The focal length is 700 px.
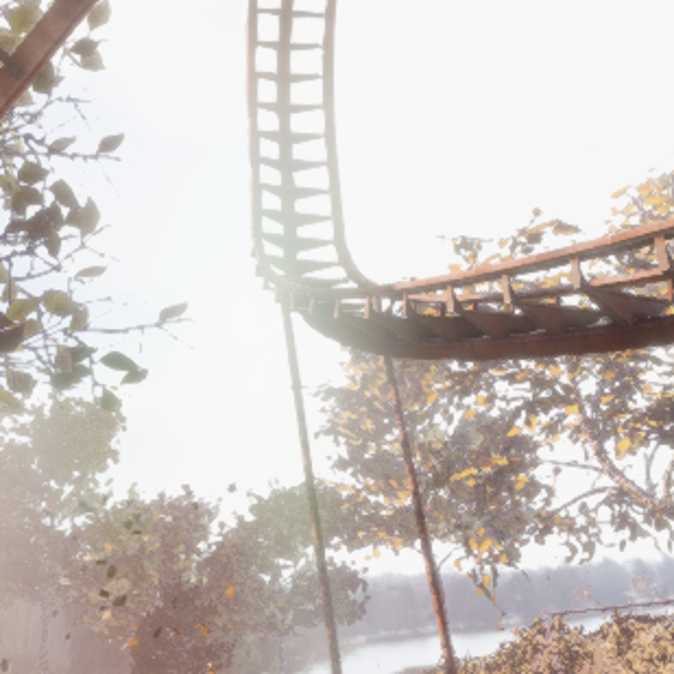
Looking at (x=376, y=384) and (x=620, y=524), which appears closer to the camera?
(x=620, y=524)

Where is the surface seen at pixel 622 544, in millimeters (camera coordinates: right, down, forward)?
(19251, 14267, 52225)

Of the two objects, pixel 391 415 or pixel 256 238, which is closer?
pixel 256 238

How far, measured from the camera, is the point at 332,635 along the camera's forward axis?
38.2 feet

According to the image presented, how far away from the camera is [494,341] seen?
1049cm

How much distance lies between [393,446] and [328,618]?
65784 millimetres

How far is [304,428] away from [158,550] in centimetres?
5917

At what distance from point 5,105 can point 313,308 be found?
24.5 feet

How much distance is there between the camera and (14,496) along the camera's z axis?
6056cm

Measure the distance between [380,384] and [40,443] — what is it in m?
32.2

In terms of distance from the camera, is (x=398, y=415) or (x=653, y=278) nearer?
(x=653, y=278)

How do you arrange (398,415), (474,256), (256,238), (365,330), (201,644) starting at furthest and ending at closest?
(201,644)
(474,256)
(256,238)
(398,415)
(365,330)

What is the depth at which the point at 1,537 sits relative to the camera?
50.3 metres

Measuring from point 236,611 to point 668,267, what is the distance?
64.2 metres

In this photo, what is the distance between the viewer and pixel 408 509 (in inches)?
2518

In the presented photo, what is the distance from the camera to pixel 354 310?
47.0 ft

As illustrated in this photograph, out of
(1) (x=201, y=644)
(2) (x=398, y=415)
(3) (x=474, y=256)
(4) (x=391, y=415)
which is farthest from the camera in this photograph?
(4) (x=391, y=415)

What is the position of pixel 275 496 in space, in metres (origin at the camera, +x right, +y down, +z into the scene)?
(-6.65, 16.20, 71.57)

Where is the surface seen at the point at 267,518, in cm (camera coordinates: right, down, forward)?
(-694, 1697, 6586)

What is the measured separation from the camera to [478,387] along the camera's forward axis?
43915 mm

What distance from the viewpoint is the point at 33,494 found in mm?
58847

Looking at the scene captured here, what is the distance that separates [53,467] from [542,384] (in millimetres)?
39351

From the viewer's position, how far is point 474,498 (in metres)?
62.8
